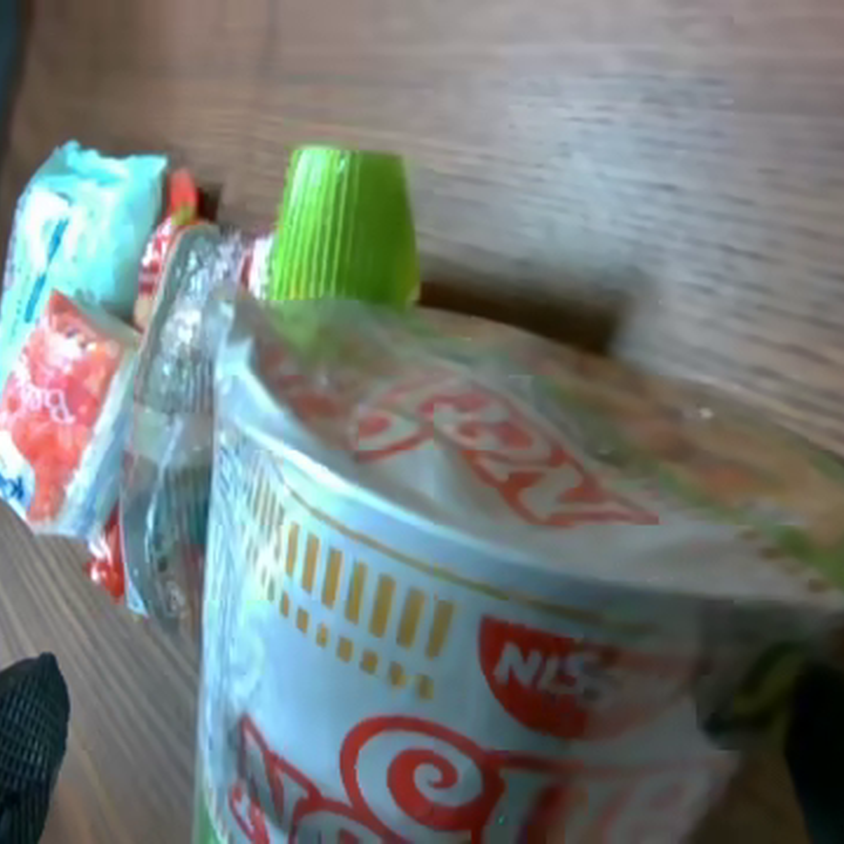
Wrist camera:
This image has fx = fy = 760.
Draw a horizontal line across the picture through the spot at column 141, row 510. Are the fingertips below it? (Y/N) Y
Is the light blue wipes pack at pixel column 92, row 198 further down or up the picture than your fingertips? up
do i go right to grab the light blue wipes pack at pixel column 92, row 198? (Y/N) N
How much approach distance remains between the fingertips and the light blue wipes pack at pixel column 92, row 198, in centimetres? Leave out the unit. 21.8
